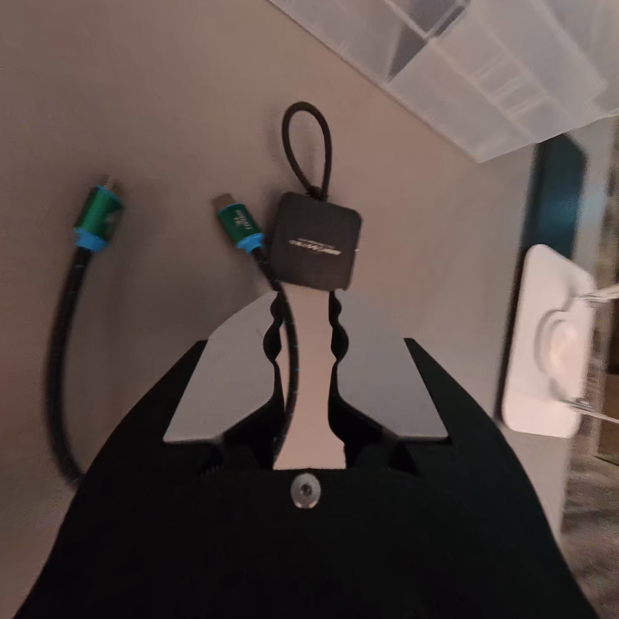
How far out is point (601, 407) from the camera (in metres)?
1.858

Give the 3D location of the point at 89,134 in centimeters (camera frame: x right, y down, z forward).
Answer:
(-12.4, -9.9, 14.7)

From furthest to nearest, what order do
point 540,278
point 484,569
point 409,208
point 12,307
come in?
point 540,278 → point 409,208 → point 12,307 → point 484,569

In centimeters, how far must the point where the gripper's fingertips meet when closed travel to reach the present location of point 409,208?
16.0

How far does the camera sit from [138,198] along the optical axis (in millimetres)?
157

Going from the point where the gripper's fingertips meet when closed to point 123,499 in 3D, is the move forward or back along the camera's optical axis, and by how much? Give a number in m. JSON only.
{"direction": "back", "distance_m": 0.093}

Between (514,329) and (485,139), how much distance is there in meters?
0.207

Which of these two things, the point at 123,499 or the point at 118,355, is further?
the point at 118,355

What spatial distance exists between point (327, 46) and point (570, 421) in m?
0.508

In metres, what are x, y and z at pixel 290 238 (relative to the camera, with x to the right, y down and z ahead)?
(-0.013, -0.049, 0.178)

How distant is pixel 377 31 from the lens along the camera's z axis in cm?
18.5

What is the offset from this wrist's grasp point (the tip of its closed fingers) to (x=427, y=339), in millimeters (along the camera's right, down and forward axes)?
(116, 36, 106)

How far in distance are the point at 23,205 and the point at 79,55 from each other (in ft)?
0.295

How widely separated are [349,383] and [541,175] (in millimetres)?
419

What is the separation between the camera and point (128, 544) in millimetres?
43

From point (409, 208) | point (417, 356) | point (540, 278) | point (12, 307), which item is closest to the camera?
point (417, 356)

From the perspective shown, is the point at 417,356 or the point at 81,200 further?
the point at 81,200

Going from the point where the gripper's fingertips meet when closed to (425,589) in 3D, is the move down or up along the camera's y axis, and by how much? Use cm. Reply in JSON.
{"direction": "down", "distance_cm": 4.9}

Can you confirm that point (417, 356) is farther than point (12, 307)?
No

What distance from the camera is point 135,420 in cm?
6.7

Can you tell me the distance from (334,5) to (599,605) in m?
3.576

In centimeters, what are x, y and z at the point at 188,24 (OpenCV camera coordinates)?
(-7.8, -18.3, 16.6)

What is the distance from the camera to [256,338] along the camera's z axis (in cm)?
9.5

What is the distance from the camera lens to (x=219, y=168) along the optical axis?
175 mm

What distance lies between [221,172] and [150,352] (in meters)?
0.126

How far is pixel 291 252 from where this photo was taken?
0.179m

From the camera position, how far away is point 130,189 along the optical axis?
0.509ft
